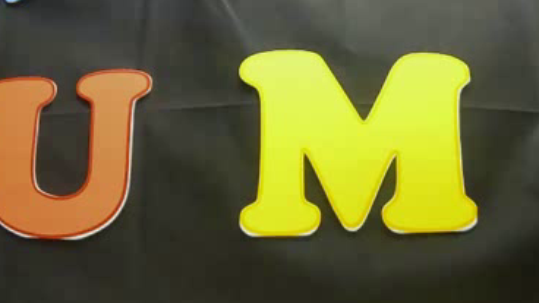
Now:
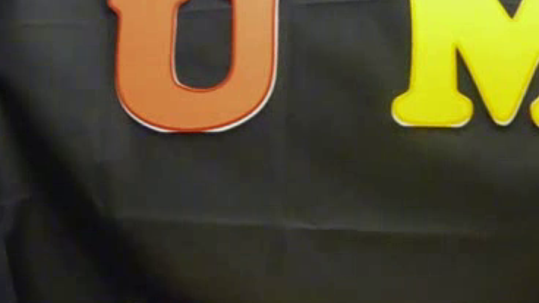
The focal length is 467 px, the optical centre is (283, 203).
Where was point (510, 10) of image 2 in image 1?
[362, 112]
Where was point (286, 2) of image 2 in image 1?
[142, 107]
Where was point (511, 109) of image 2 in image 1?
[361, 214]
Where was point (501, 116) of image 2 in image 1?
[351, 222]
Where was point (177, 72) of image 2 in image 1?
[38, 178]
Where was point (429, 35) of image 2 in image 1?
[278, 143]
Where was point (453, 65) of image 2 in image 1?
[301, 172]
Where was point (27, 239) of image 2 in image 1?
out of view
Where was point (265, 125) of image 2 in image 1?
[120, 233]
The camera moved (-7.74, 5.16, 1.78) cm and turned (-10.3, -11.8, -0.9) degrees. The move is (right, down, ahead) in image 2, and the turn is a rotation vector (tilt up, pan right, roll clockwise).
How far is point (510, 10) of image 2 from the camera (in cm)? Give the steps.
Same point in image 1: (362, 112)
Lens distortion: too large to triangulate
Depth ≈ 56.5 cm
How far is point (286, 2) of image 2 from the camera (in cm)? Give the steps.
Same point in image 1: (142, 107)
Lens distortion: too large to triangulate
Depth ≈ 63.9 cm
